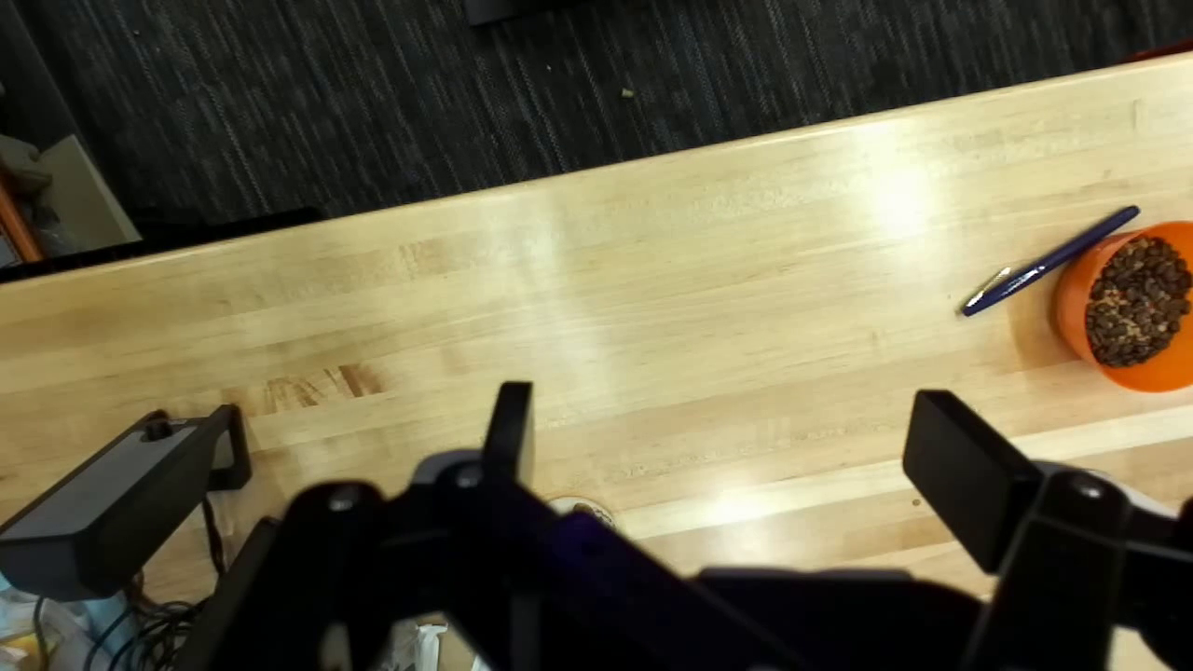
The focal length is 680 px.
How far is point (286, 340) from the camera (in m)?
0.511
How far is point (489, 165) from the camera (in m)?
1.361
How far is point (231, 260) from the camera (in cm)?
49.7
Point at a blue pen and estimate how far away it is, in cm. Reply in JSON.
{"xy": [1066, 253], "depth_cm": 49.5}
